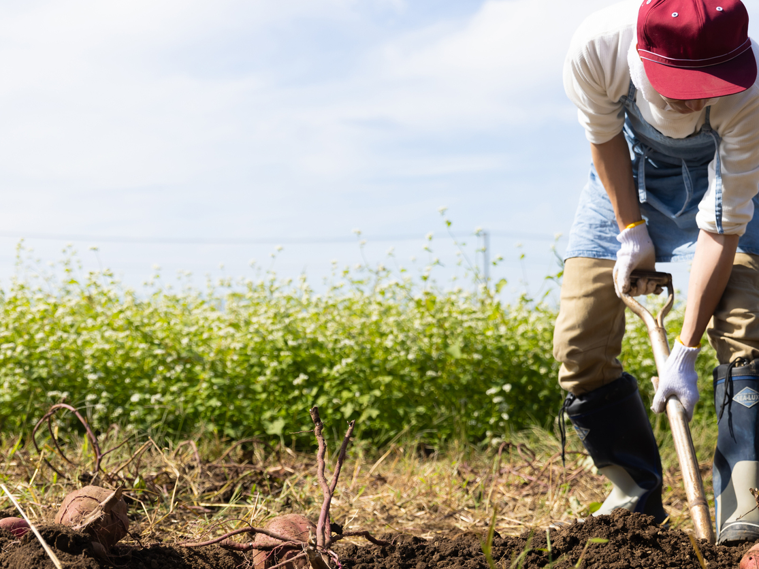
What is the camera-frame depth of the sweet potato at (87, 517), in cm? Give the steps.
Opposite edges: (64, 498), (127, 532)
Physical size parallel to the image plane ≈ 17.7 cm
Size in the image = sqrt((127 - 64)^2 + (532 - 498)^2) = 72 px
Focal length ≈ 930 px
Distance = focal length * physical size / size in the image = 930 * 17.7 / 72 = 228.6 cm
